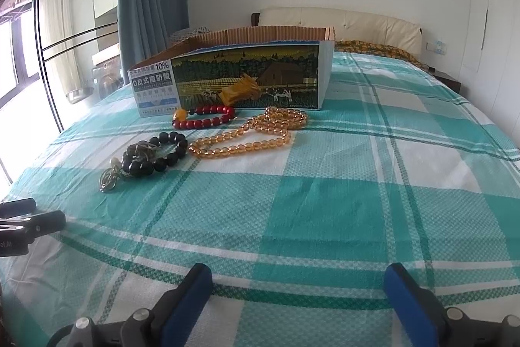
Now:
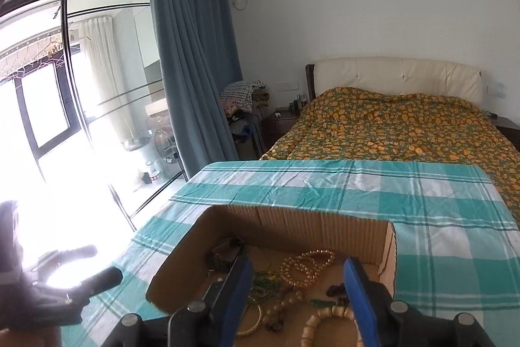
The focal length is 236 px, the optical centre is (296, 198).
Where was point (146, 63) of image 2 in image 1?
[97, 14]
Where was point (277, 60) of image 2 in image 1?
[225, 9]
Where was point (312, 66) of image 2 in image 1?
[257, 14]
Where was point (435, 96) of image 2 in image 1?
[373, 44]
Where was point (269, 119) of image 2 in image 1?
hidden
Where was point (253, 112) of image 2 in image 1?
hidden
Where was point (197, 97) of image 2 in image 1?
[147, 36]
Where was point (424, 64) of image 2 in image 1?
[366, 16]
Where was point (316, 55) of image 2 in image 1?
[264, 5]
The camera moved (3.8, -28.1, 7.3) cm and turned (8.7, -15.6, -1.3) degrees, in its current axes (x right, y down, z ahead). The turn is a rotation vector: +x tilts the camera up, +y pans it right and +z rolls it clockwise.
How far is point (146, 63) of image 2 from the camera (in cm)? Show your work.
Same point in image 1: (97, 14)
Lens distortion: too large to triangulate
Depth by eye ≈ 206.2 cm
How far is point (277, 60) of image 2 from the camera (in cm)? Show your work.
Same point in image 1: (225, 9)
Lens distortion: too large to triangulate
Depth by eye ≈ 221.1 cm
